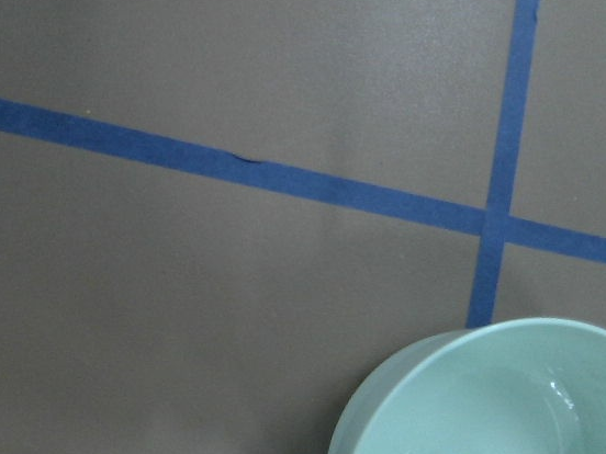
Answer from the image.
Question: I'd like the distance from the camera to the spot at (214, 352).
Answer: 170 mm

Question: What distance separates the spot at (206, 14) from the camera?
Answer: 175 mm

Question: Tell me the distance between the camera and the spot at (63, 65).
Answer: 165 mm

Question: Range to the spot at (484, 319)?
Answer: 190 mm

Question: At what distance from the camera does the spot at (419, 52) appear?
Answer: 189 mm

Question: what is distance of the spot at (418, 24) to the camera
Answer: 189 mm

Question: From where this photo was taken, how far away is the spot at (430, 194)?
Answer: 187 mm

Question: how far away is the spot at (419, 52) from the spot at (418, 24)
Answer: 10 mm

